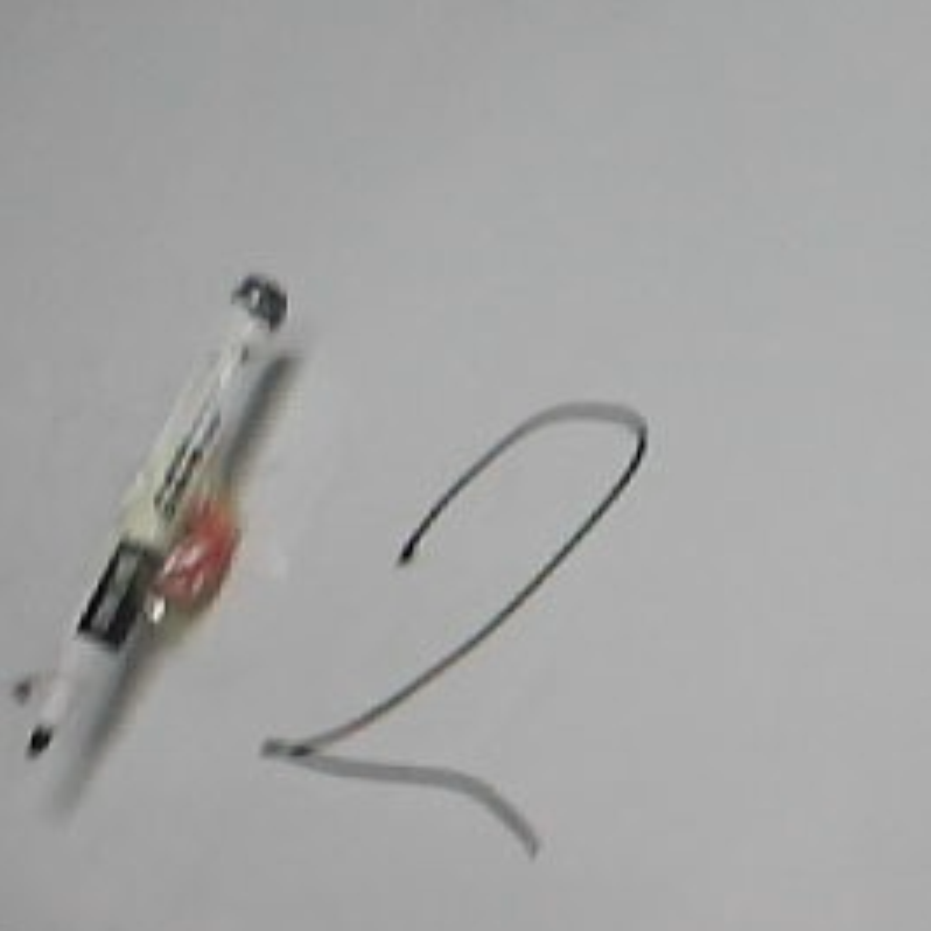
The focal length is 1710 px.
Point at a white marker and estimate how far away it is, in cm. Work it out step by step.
Location: (159, 498)
Opposite edges: (43, 751), (265, 279)
Size in pixels = sqrt((265 - 43)^2 + (751 - 279)^2) = 522 px
True size ≈ 14.1 cm
Depth = focal length * true size / size in pixels = 1710 * 14.1 / 522 = 46.2 cm
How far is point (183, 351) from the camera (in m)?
0.524
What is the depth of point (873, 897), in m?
0.328
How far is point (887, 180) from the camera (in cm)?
40.3
